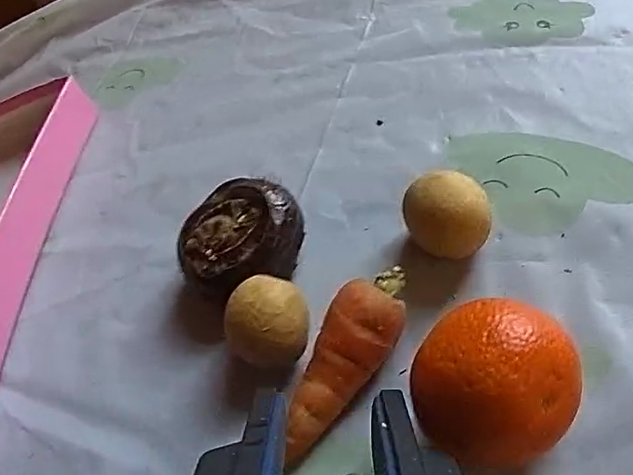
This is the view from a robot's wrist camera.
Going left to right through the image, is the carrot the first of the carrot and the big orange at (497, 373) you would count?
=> Yes.
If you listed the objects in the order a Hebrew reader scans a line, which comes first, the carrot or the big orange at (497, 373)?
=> The big orange.
